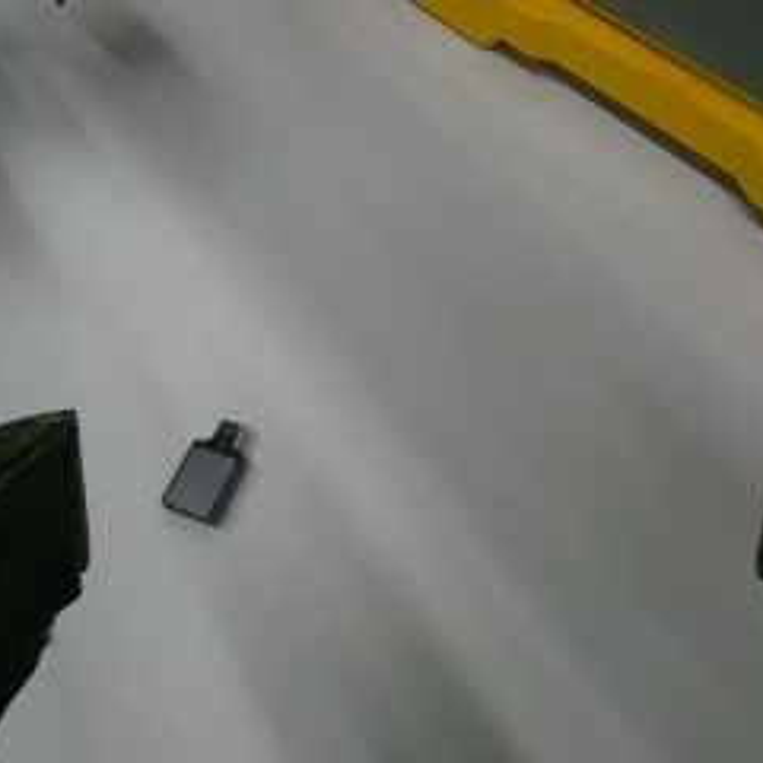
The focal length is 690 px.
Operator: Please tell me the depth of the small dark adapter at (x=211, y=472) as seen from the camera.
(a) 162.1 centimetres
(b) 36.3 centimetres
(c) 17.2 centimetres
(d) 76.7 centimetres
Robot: (c) 17.2 centimetres
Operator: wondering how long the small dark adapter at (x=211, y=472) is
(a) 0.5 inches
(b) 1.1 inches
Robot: (b) 1.1 inches
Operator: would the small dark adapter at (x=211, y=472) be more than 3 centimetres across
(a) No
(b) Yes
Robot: (a) No
